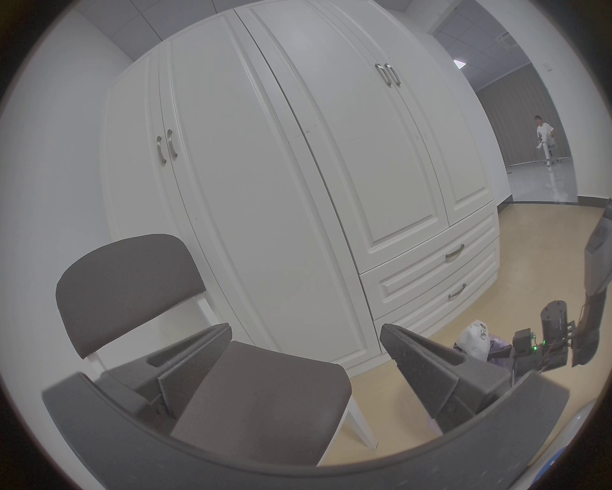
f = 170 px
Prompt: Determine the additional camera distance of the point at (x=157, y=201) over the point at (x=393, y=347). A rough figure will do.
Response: approximately 33 centimetres

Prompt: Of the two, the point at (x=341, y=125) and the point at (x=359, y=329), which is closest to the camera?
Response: the point at (x=341, y=125)

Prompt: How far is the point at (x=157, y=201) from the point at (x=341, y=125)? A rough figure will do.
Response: approximately 61 centimetres

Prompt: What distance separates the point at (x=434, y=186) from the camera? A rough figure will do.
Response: approximately 46 centimetres

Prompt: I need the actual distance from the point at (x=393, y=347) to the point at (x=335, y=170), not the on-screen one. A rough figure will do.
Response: approximately 45 centimetres

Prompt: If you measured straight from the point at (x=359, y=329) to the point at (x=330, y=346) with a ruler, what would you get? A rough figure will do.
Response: approximately 12 centimetres

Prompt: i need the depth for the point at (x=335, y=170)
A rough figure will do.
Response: approximately 43 centimetres

